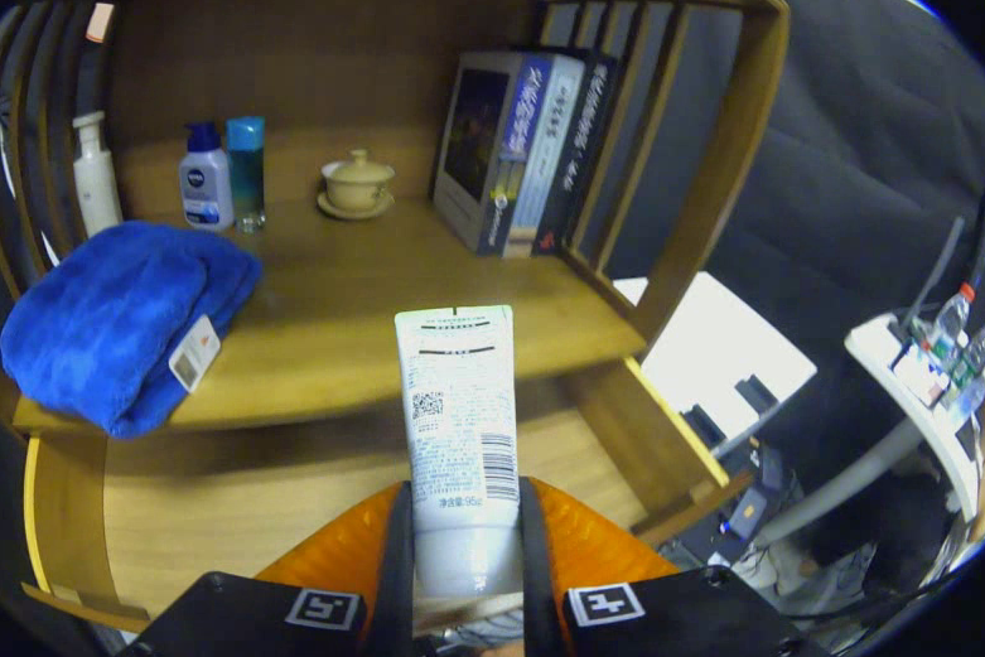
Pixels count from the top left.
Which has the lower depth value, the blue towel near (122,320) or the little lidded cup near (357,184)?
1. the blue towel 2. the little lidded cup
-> 1. the blue towel
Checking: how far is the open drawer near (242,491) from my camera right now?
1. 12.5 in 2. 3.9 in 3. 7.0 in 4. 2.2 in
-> 1. 12.5 in
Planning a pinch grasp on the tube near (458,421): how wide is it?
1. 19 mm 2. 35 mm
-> 2. 35 mm
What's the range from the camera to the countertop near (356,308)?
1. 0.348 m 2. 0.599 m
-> 1. 0.348 m
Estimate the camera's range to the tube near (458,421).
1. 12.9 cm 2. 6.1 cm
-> 1. 12.9 cm
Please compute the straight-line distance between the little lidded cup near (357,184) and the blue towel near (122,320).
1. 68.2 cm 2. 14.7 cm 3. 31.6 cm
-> 3. 31.6 cm
